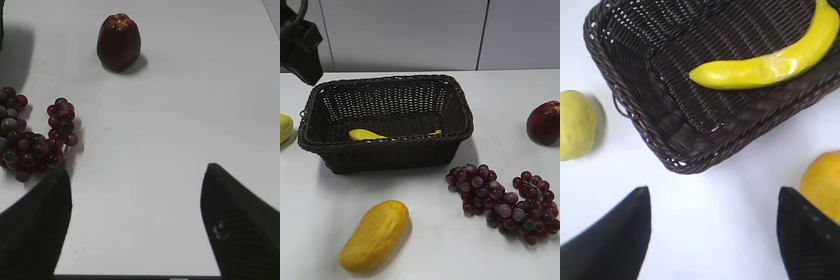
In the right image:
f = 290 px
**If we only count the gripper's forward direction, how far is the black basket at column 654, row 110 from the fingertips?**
Around 19.8 cm to go.

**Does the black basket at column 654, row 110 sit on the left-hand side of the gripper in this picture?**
yes

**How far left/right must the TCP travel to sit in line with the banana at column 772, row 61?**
6.6 cm to the right, more or less.

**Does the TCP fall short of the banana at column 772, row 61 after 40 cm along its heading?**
no

